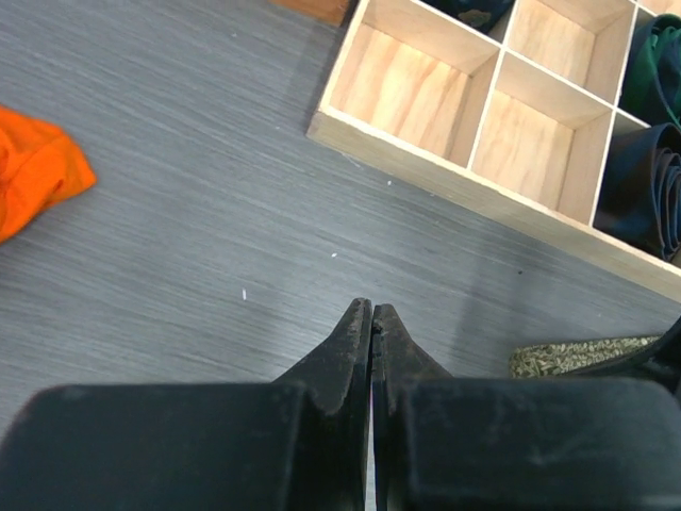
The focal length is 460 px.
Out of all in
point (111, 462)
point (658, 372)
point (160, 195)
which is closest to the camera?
point (111, 462)

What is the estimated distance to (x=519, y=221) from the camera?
355 mm

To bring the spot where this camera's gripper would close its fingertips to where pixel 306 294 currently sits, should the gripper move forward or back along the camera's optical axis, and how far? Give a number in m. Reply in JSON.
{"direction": "forward", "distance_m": 0.181}

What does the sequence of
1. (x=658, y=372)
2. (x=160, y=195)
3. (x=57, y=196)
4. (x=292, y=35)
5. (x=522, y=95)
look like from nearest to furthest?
1. (x=658, y=372)
2. (x=57, y=196)
3. (x=160, y=195)
4. (x=292, y=35)
5. (x=522, y=95)

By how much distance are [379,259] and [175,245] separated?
143mm

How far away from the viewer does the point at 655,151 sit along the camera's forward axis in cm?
33.2

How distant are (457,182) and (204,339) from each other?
0.674ft

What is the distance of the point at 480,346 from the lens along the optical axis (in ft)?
1.159

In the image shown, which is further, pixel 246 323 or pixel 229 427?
pixel 246 323

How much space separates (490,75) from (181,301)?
277 millimetres

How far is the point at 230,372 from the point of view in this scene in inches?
12.29

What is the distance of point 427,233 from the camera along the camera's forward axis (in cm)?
35.7

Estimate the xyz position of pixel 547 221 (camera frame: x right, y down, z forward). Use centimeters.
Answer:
(15.8, -2.6, 33.8)

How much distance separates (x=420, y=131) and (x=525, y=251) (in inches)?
5.20

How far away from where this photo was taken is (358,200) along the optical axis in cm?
34.9

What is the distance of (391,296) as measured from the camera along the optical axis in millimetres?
343

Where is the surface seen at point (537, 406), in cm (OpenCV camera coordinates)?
(1.4, 1.1, 3.2)

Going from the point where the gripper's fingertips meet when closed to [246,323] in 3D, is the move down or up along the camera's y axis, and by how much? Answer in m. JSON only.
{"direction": "down", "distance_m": 0.027}

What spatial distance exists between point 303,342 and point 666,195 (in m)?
0.292

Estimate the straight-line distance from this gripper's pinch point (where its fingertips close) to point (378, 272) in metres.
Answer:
0.196

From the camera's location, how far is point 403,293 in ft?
1.135

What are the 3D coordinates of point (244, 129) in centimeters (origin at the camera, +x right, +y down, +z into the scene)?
(-6.8, -9.1, 33.8)

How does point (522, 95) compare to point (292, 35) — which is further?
point (522, 95)

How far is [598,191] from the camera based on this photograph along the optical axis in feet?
1.115

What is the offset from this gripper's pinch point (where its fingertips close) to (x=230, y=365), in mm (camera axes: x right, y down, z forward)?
(-82, 55, 164)

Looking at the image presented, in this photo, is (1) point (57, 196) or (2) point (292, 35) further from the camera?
(2) point (292, 35)

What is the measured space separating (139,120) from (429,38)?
0.223 metres
